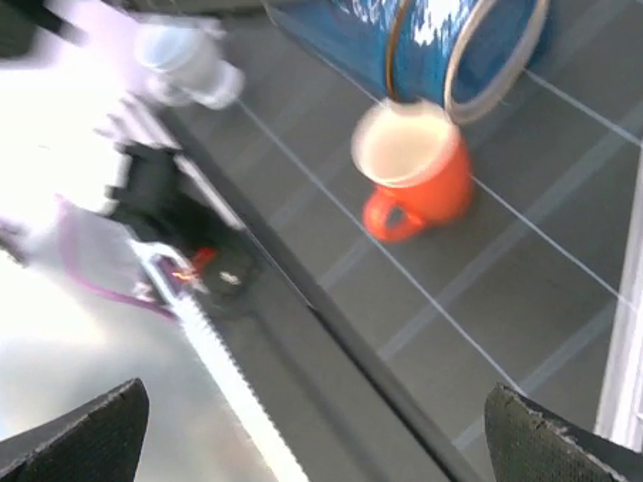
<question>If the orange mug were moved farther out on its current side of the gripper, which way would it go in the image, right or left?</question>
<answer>right</answer>
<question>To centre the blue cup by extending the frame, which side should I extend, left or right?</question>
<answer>right</answer>
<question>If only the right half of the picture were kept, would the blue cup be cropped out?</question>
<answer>no</answer>
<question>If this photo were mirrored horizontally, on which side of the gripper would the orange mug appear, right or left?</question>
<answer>left</answer>
